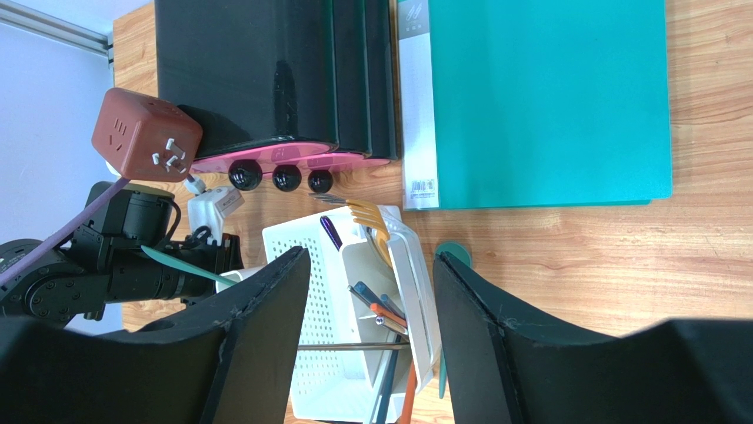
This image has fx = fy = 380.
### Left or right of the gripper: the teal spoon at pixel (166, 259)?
Pretty sure it's left.

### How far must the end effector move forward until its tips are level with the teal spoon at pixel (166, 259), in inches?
Still 5.2 in.

